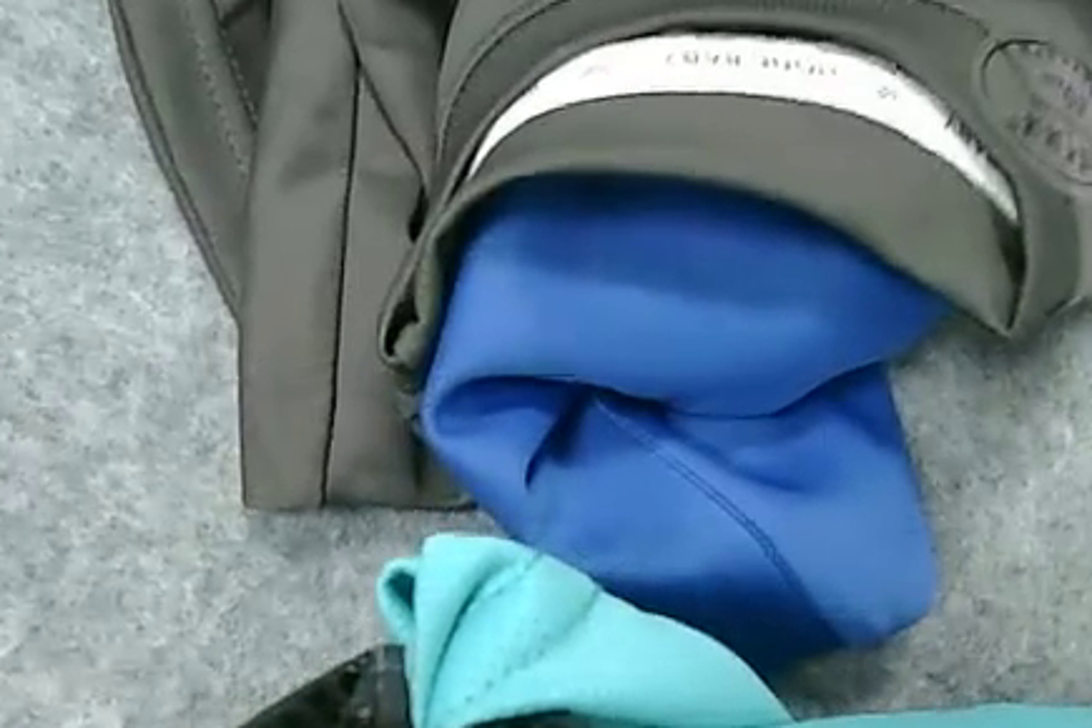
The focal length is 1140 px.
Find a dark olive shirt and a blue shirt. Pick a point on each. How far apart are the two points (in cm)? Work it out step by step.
Dark olive shirt: pixel (696, 43), depth ≈ 18.0 cm
Blue shirt: pixel (696, 397), depth ≈ 19.3 cm
Difference across the image ≈ 5.4 cm
Depth difference = 19.3 − 18.0 = 1.3 cm
Distance = √(difference across the image² + depth difference²) = √(5.4² + 1.3²) = 5.6 cm
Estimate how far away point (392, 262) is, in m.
0.21
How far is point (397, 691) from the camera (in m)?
0.12
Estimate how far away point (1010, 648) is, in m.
0.23
